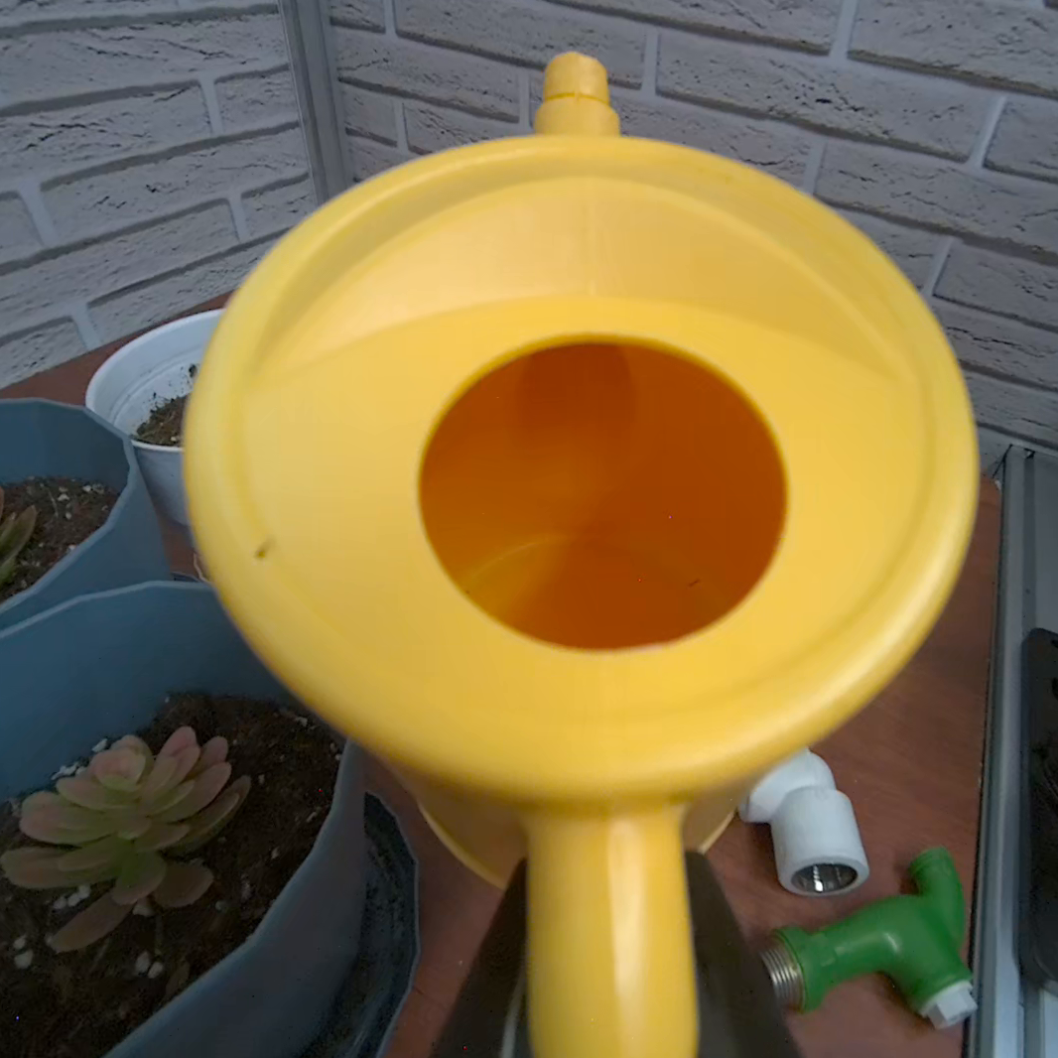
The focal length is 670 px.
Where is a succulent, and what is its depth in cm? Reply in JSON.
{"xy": [144, 807], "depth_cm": 20.2}
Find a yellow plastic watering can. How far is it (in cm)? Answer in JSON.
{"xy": [554, 277], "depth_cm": 9.2}
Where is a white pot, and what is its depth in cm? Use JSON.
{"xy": [144, 376], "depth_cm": 35.0}
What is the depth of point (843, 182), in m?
0.527
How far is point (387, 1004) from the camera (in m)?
0.236
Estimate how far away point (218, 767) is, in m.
0.214
